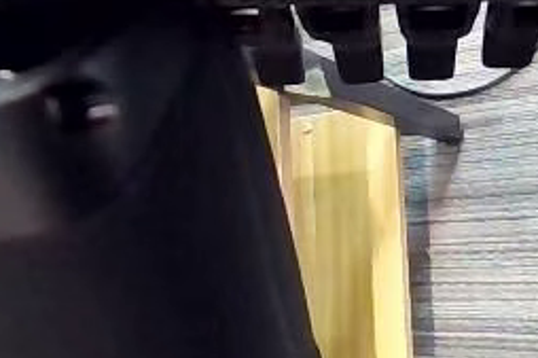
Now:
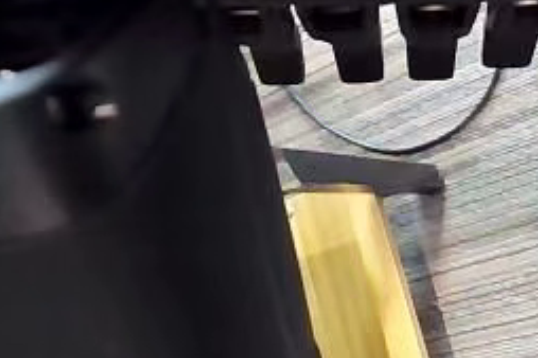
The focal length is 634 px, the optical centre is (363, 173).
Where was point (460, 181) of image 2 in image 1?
[480, 137]
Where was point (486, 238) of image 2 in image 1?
[491, 198]
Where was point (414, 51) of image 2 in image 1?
on the gripper
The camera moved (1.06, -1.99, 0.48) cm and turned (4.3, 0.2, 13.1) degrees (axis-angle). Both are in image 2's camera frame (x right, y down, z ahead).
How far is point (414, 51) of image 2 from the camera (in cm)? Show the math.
Match in image 1: it moves with the camera, so can't triangulate
Depth ≈ 12.9 cm
